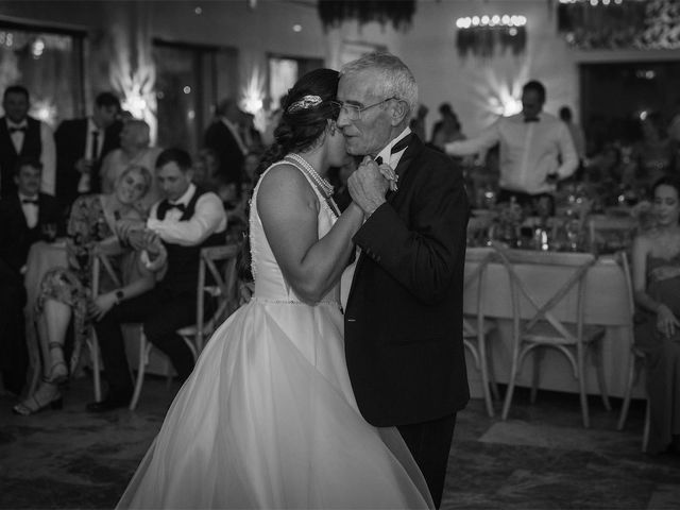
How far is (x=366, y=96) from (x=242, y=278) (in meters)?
0.74

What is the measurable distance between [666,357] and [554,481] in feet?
2.61

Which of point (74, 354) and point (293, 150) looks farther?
point (74, 354)

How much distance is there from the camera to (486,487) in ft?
13.0

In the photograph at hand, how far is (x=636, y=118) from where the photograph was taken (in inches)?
663

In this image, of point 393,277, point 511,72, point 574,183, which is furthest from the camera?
point 511,72

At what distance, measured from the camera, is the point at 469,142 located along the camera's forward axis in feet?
24.8

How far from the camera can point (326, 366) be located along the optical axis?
249cm

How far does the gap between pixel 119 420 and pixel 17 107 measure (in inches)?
131

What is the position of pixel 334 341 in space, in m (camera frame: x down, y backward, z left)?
(0.21, -2.53, 0.01)

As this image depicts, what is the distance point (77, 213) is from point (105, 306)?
0.60m

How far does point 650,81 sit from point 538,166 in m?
9.83

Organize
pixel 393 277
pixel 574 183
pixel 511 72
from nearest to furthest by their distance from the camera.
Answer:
pixel 393 277, pixel 574 183, pixel 511 72

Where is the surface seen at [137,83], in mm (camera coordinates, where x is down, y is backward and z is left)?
(-2133, -12945, 2517)

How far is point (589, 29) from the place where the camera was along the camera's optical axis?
15.4m

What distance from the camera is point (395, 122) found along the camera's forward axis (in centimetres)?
230

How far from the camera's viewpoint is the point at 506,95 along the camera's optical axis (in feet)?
58.9

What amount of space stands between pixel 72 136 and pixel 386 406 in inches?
260

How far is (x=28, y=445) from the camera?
4.62 metres

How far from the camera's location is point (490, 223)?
6.25m

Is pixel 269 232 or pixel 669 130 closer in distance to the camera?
pixel 269 232

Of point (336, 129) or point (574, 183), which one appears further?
point (574, 183)

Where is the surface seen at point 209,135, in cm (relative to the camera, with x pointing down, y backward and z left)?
(-119, -1035, 129)
